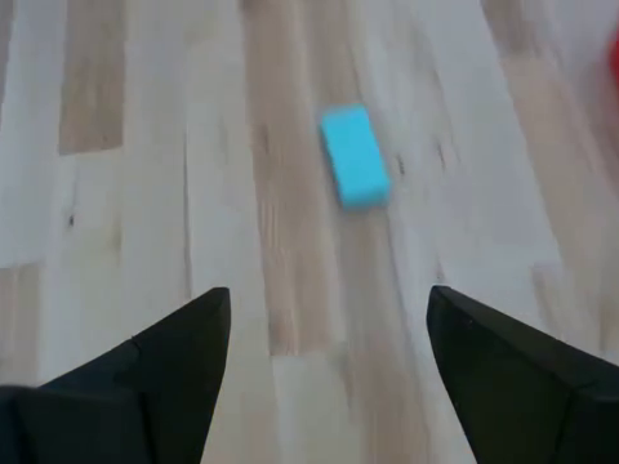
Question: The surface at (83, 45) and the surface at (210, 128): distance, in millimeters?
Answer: 126 millimeters

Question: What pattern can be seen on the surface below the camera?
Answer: Wood grain in light and darker strips

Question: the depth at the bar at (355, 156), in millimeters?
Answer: 257 millimeters

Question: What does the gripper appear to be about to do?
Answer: It seems to be approaching the turquoise block to pick it up.

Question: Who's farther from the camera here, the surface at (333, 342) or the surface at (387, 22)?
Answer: The surface at (387, 22)

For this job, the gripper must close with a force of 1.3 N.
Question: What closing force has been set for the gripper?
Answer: 1.3 N

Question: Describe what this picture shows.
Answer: A small turquoise block lies on a wooden surface beyond two black gripper fingers, with part of something red at the upper right edge.

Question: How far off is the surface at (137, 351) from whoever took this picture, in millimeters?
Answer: 70 millimeters

